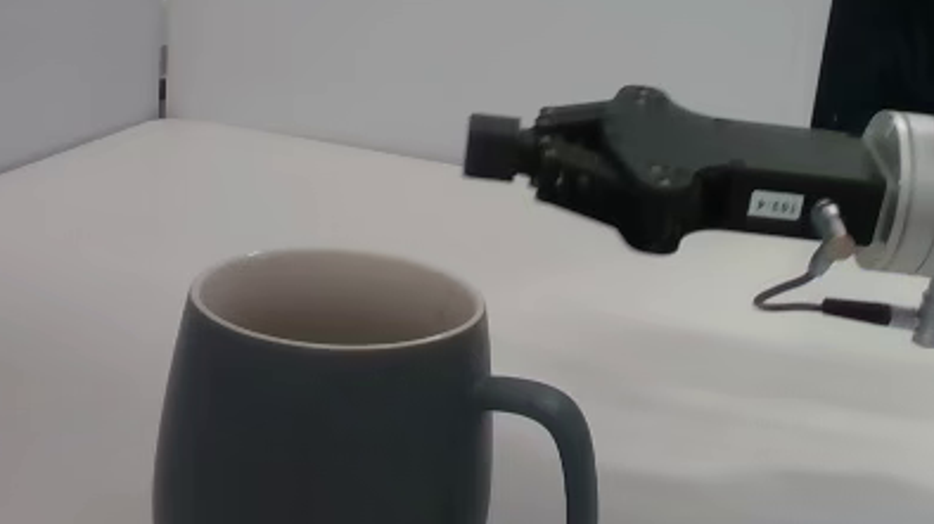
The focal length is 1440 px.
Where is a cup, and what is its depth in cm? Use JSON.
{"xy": [335, 392], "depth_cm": 36.6}
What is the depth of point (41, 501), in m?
0.442
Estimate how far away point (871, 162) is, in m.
0.466
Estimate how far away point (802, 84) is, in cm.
80.9
